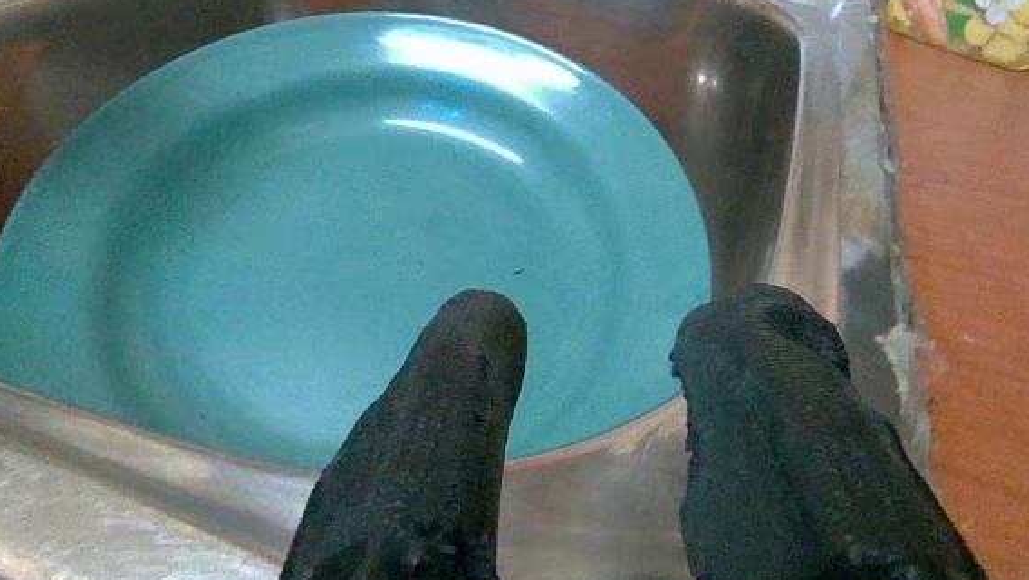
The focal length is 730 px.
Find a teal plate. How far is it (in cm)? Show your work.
Position in the image: (221, 269)
Edges: (0, 240), (705, 240)
Span in pixels = 705 - 0 = 705 px
Real span ≈ 21.8 cm
Distance from the camera = focal length * real span / span in pixels = 730 * 21.8 / 705 = 22.6 cm
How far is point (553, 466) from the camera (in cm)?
12.7
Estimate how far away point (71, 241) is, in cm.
22.7
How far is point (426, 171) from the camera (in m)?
0.29
